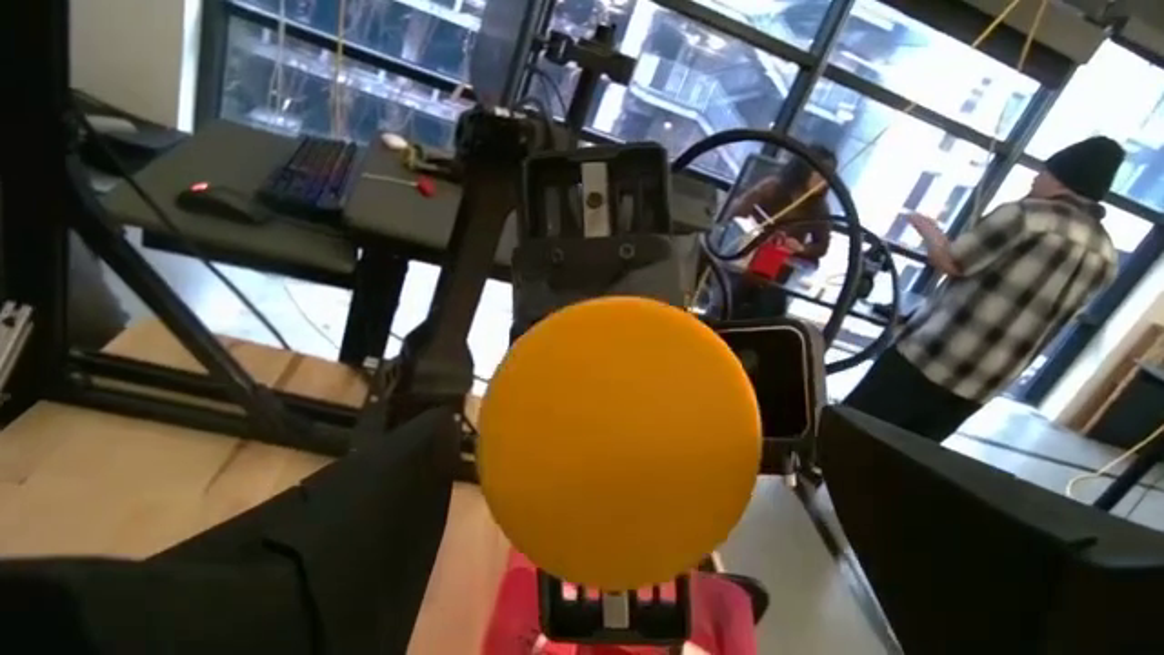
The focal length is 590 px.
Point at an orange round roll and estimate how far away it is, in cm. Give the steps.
Position in the image: (621, 426)
Edge pixels: (618, 297), (618, 590)
Span in pixels = 590 - 297 = 293 px
True span ≈ 4.4 cm
Distance = focal length × true span / span in pixels = 590 × 4.4 / 293 = 8.9 cm
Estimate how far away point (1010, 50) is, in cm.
358.1
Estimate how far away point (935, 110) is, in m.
3.720
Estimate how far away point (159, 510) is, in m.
0.532
